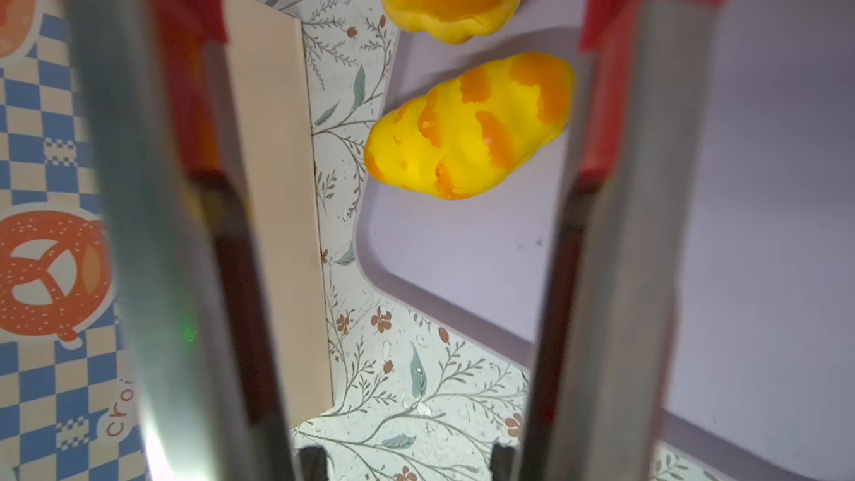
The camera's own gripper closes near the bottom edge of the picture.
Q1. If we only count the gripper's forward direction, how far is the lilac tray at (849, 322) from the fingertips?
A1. approximately 64 mm

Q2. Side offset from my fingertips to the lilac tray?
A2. right 167 mm

